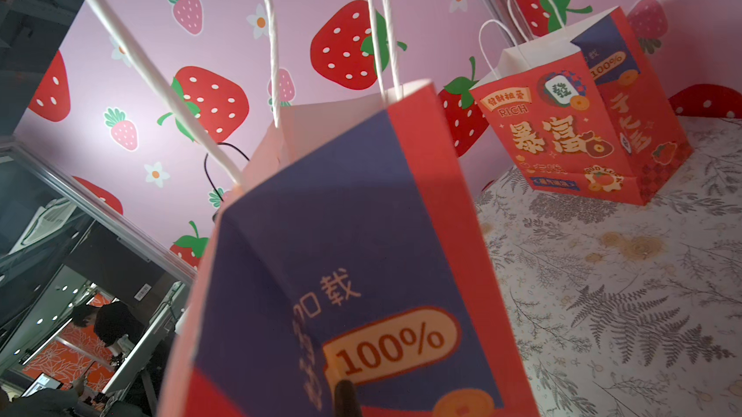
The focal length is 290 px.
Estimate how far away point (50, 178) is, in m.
0.74
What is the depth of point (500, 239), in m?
0.65
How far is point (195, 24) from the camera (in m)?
0.66
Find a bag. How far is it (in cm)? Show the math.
Pixel: (570, 98)
Endpoints: (541, 37), (623, 202)
Span in the image = sqrt((623 - 541)**2 + (202 - 37)**2) = 184 px
Actual span ~ 29.1 cm
Depth = focal length * actual span / span in the image = 290 * 29.1 / 184 = 45.9 cm
